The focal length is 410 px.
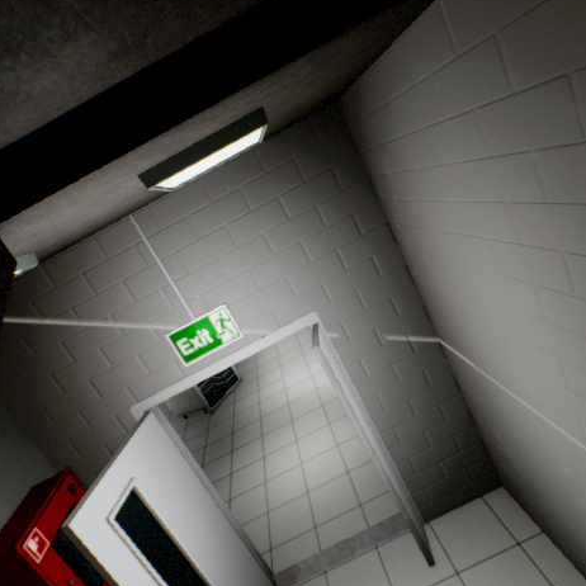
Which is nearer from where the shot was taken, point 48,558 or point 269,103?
point 269,103

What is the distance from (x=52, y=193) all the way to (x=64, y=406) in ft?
7.63

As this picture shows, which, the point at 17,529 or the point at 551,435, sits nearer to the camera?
the point at 551,435

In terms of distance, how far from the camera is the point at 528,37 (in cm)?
104

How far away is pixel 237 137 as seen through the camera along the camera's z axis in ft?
4.88

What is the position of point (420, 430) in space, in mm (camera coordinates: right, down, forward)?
(1022, 1112, 3270)

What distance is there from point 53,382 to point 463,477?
333 centimetres

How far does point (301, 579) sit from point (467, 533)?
4.87 feet

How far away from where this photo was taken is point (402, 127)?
6.34 feet

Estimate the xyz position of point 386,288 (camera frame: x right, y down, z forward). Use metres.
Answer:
(0.67, -0.03, 2.96)

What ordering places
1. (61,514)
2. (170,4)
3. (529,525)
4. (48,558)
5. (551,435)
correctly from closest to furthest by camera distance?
1. (170,4)
2. (551,435)
3. (48,558)
4. (61,514)
5. (529,525)

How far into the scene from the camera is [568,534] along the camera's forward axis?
8.24 feet

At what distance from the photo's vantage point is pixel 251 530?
4312 mm

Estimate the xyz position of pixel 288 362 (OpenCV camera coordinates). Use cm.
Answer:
(-10, 135, 782)

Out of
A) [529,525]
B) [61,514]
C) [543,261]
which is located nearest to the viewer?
[543,261]

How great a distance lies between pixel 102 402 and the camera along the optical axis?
9.52 ft

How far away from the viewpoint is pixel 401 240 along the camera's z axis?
2772 mm

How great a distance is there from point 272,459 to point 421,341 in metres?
3.12

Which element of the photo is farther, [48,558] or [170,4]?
[48,558]

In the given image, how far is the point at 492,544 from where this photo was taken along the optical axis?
3.08 meters

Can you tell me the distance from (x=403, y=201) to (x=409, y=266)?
26.0 inches

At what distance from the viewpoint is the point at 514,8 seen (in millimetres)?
1040

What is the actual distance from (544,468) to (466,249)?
1.44 meters
